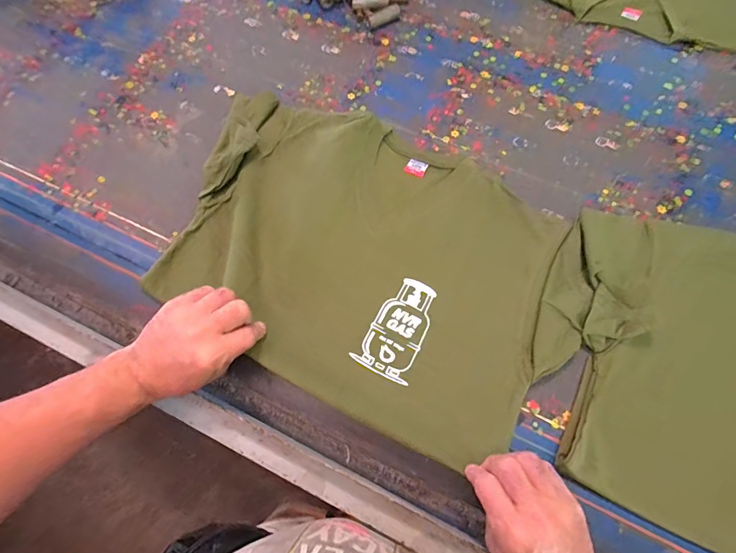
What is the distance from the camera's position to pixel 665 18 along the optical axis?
2.208ft

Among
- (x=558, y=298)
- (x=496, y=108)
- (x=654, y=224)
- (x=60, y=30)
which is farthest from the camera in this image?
(x=60, y=30)

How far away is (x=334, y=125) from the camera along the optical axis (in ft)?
1.996

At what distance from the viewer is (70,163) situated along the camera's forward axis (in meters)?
0.615

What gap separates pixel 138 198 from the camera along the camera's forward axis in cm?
59.6

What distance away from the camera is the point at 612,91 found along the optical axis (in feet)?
2.108

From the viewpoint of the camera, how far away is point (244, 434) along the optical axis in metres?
0.490

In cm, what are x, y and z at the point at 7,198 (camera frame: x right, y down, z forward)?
(-51.3, -11.0, 59.3)

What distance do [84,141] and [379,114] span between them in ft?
1.476

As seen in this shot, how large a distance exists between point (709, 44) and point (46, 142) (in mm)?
1038

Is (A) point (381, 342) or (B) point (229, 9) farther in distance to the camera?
(B) point (229, 9)

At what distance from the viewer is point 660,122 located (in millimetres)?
621

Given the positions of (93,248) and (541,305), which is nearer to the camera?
(541,305)

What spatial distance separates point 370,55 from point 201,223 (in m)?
0.385

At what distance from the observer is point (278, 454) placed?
479 mm

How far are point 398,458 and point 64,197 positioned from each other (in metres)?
0.579

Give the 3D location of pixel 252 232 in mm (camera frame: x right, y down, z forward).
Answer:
(-155, -58, 557)

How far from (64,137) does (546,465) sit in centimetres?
79.1

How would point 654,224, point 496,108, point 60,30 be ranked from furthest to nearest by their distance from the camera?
point 60,30 → point 496,108 → point 654,224

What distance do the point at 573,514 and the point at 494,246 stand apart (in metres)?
0.307

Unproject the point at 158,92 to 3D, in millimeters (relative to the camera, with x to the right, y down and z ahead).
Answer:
(-333, -291, 660)

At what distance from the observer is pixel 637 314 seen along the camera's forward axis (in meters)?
0.500
